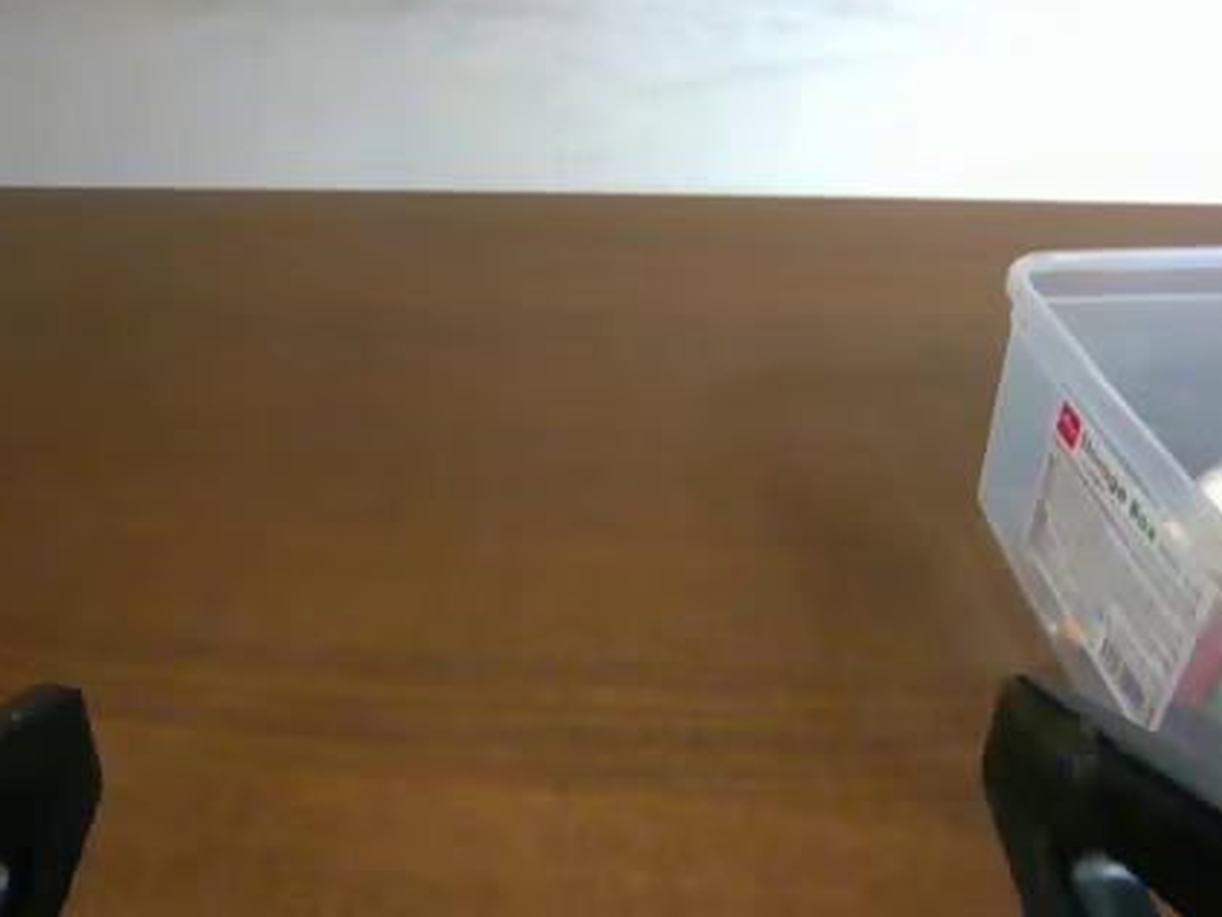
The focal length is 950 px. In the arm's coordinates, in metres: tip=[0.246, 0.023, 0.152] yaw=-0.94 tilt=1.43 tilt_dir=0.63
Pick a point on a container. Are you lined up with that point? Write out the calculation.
Container: at (1194, 355)
Spot straight below the gripper: below the image
Gap right in the image ≈ 0.226 m
Gap up in the image ≈ 0.223 m
Image right, in the arm's axes = (cos(yaw), sin(yaw)) = (cos(-0.94), sin(-0.94)) = (0.590, -0.808)
Image up, in the arm's axes = (-sin(yaw), cos(yaw)) = (0.808, 0.590)
Move = gap right × image right + gap up × image up = 0.226 × (0.590, -0.808) + 0.223 × (0.808, 0.590) = (0.314, -0.051) m
New position = tip + move = (0.246, 0.023) + (0.314, -0.051) = (0.560, -0.028) m
Distance to move = √(0.314² + (-0.051)²) = 0.318 m
Lined up (within 0.02 m)? 0.318 ≥ 0.02, so no
